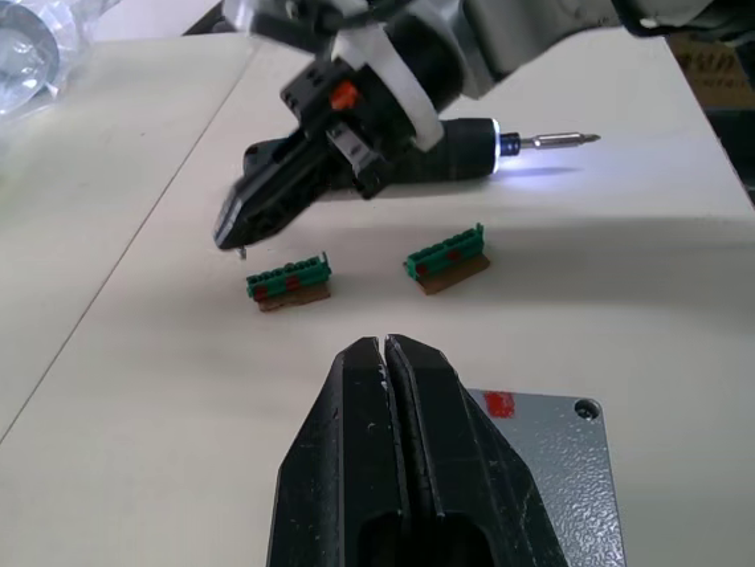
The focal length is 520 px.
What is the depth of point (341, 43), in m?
0.23
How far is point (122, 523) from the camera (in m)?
0.23
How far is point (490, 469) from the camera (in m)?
0.06
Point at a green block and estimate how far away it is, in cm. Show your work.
Position in the image: (461, 247)
Endpoints: (408, 271), (483, 237)
Apparent size = √((483 - 408)² + (271 - 237)²) = 82 px
Real size ≈ 4.6 cm
Depth = focal length · real size / apparent size = 520 · 4.6 / 82 = 29.2 cm
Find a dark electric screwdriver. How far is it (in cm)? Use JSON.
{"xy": [473, 146], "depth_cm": 33.1}
